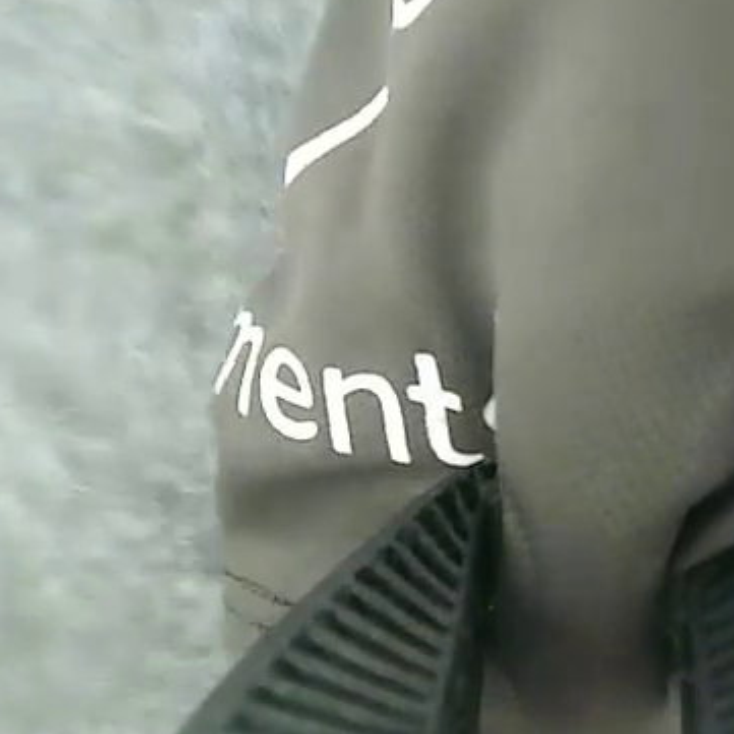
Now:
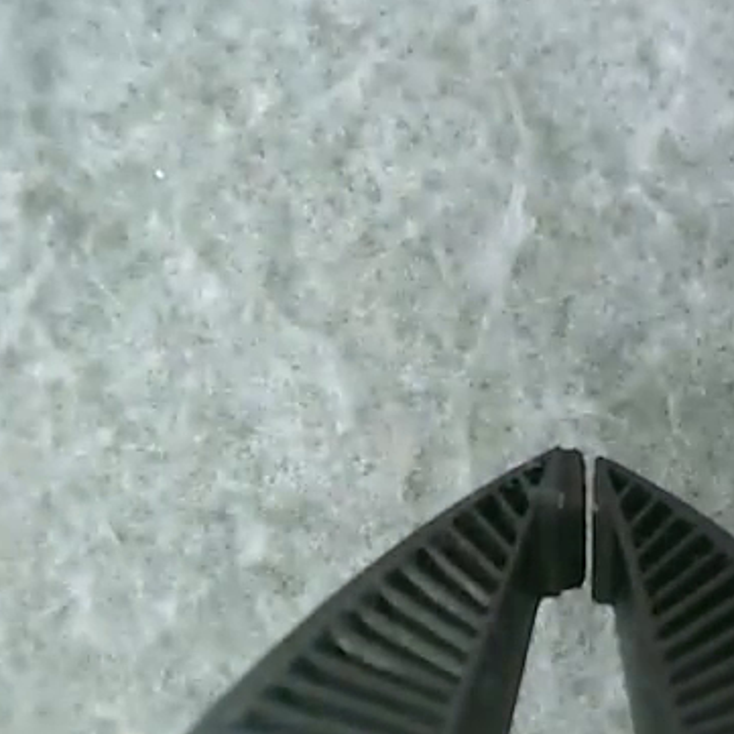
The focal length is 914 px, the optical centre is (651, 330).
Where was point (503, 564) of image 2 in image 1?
on the gripper
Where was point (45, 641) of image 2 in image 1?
out of view
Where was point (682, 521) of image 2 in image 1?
on the gripper
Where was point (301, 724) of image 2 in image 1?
on the gripper
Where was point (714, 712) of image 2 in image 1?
on the gripper
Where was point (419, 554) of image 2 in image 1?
on the gripper
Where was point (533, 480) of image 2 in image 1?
on the gripper
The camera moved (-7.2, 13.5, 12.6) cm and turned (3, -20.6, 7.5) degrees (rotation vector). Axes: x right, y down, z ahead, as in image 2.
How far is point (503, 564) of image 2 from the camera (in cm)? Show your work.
In image 1: it moves with the camera, so can't triangulate
Depth ≈ 10.9 cm
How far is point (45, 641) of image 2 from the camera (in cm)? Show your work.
In image 1: out of view, so can't triangulate
Depth ≈ 13.6 cm
